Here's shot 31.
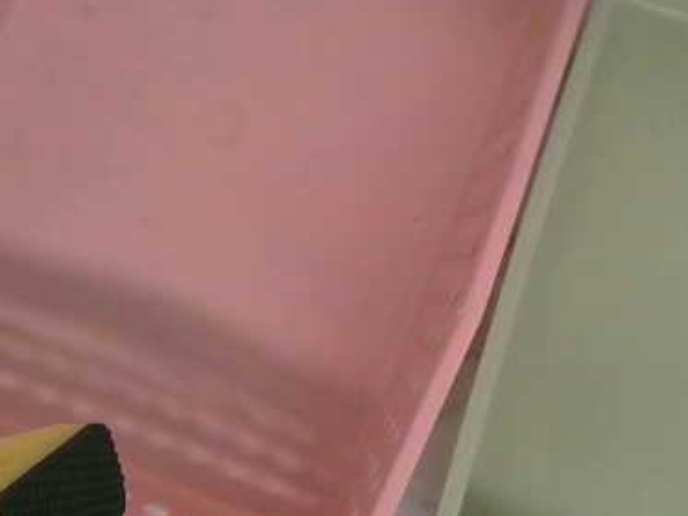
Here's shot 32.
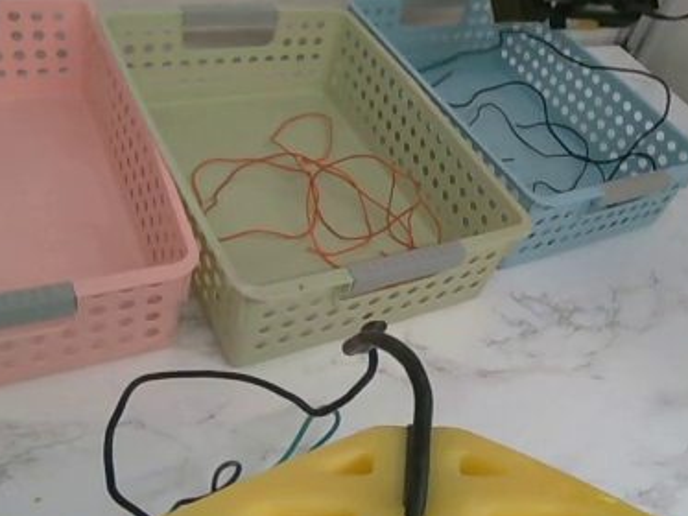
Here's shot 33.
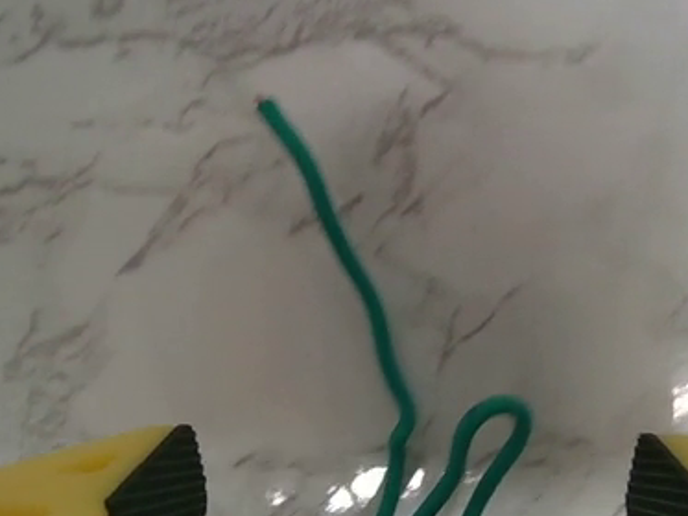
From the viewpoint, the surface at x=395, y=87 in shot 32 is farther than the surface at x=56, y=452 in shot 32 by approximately 186mm.
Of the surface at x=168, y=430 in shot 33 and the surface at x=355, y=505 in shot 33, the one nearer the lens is the surface at x=168, y=430 in shot 33.
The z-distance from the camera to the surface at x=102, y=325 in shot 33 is 120mm.
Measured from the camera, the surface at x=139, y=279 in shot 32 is 373mm away.
